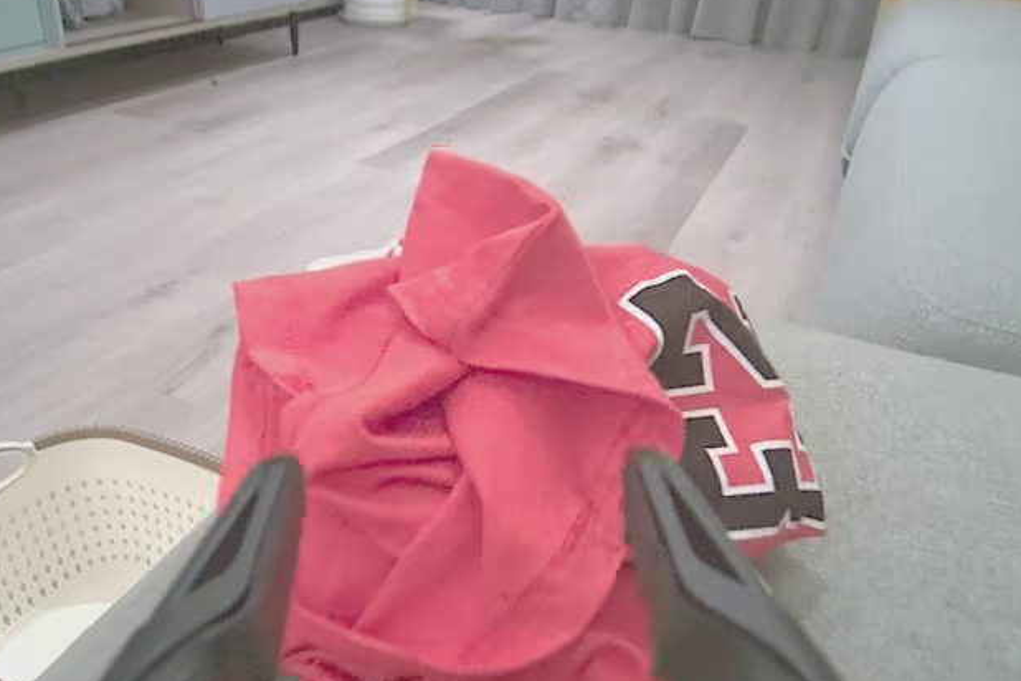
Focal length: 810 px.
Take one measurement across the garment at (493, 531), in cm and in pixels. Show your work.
Actual size ≈ 17.4 cm
Edge pixels: (291, 672), (757, 350)
Apparent size = √((757 − 291)² + (672 − 350)²) = 566 px
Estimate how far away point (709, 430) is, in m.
0.252
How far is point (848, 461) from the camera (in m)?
0.334
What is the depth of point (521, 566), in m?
0.191
